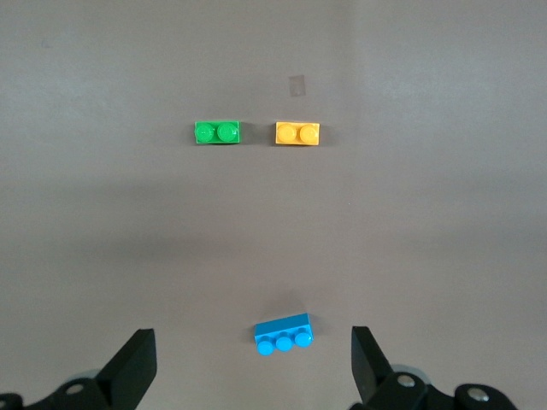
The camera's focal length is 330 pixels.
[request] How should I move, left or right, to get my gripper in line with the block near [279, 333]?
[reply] Right.
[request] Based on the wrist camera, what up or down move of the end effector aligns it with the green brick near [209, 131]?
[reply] Up: 5.6 inches.
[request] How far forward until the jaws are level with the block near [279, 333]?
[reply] ~14.5 inches.
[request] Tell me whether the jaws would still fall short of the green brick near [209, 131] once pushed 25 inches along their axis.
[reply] No.
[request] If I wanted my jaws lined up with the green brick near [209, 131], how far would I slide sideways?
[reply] Left: 3.3 inches.
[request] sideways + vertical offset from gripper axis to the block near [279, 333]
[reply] Right: 0.6 inches, down: 7.0 inches.
